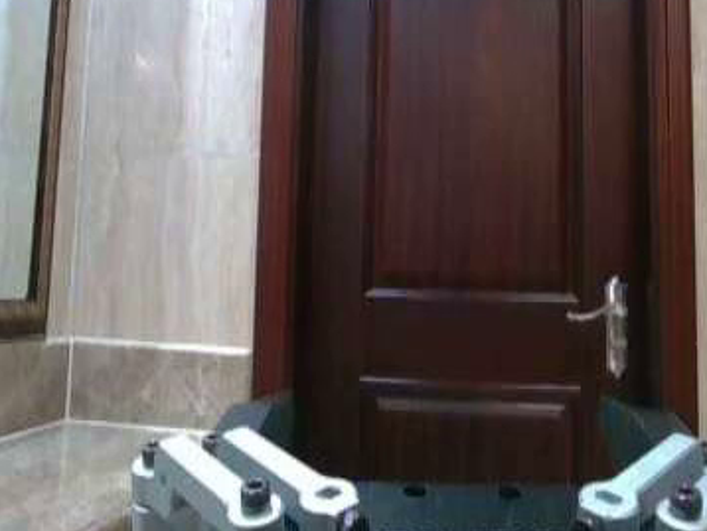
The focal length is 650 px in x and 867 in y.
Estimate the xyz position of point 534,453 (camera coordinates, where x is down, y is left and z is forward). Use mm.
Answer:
(274, -356, 1255)

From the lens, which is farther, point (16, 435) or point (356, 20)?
point (356, 20)

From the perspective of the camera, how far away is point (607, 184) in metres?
1.249

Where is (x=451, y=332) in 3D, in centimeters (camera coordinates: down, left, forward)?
(9.9, -20.0, 129.4)

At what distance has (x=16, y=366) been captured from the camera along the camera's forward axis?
1.169 meters

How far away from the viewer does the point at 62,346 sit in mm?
1288

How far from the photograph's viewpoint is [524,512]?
0.446ft

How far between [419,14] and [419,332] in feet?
1.653

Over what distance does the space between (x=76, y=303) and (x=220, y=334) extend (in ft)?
0.974

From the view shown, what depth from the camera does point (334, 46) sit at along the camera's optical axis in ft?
4.482

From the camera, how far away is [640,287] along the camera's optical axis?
1220 mm

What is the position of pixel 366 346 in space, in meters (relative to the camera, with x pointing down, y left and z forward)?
(0.120, -0.030, 1.321)

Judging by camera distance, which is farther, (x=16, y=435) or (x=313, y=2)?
(x=313, y=2)

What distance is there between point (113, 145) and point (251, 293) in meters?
0.372

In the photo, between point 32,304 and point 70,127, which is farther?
point 70,127

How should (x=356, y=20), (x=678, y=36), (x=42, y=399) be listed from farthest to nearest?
(x=356, y=20) → (x=42, y=399) → (x=678, y=36)

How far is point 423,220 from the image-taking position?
4.319ft

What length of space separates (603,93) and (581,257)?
0.847 feet

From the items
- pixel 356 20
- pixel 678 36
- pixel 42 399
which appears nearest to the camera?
pixel 678 36

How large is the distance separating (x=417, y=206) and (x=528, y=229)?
229 mm

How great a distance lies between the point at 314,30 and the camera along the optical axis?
1339mm

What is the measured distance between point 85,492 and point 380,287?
621 millimetres

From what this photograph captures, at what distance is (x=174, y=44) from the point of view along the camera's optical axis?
1.333m
